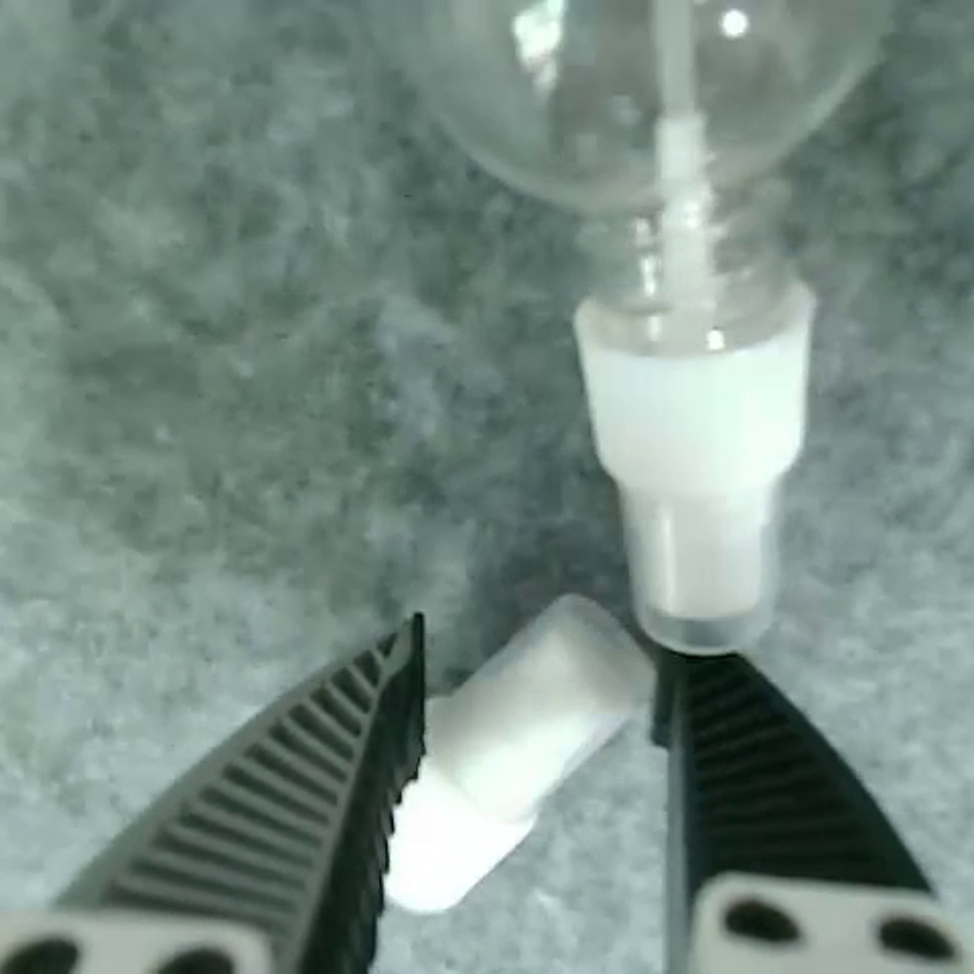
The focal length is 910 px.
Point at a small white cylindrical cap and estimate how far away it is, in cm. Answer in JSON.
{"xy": [504, 761], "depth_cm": 13.2}
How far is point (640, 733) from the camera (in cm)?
14.1
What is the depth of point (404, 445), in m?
0.127
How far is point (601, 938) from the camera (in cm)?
15.7
